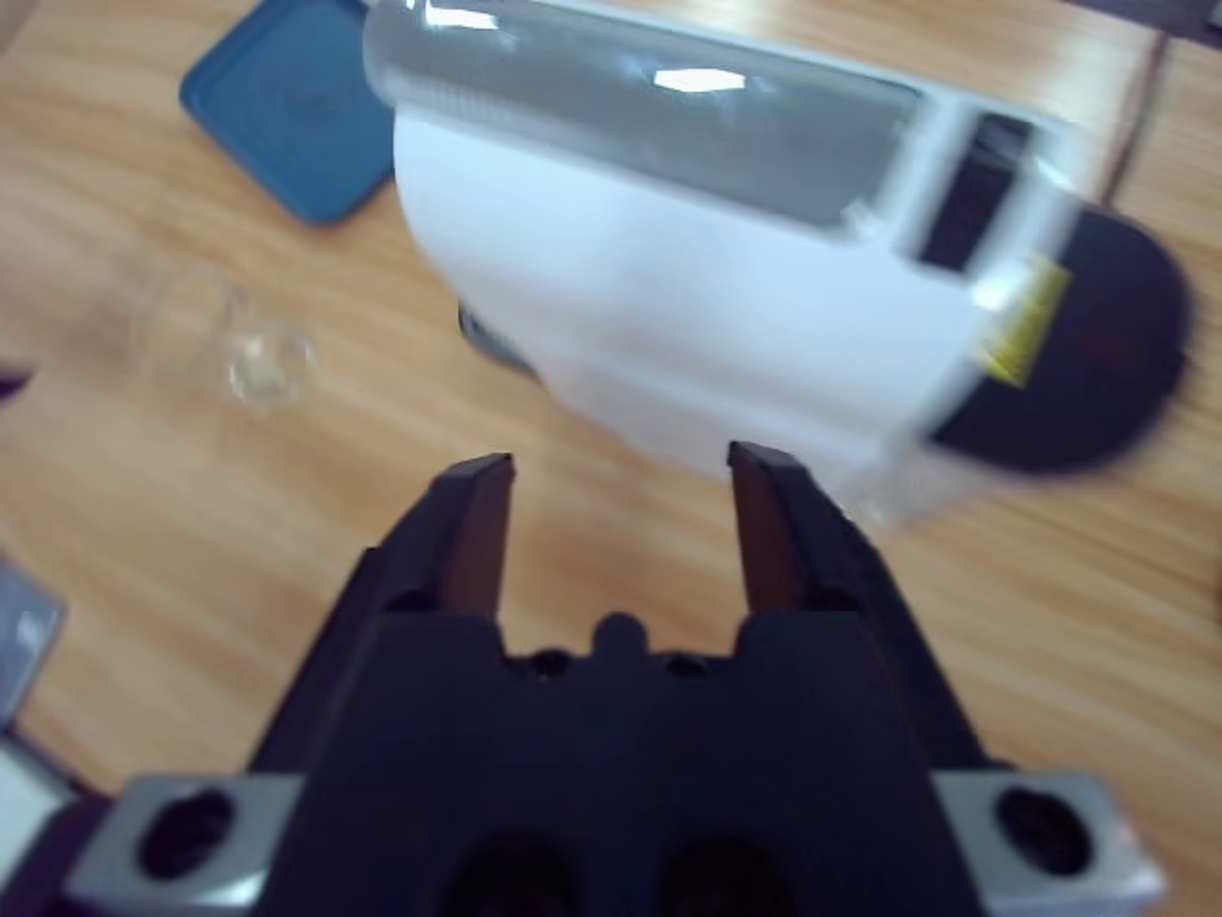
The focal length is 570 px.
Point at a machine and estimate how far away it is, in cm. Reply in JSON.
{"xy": [726, 287], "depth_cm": 16.3}
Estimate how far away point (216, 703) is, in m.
0.376
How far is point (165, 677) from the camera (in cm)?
38.5
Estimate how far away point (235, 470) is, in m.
0.407
